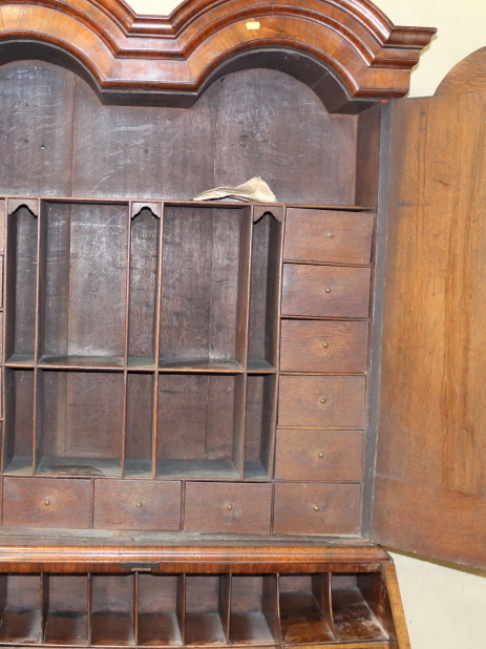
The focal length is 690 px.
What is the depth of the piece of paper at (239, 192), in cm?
198.5
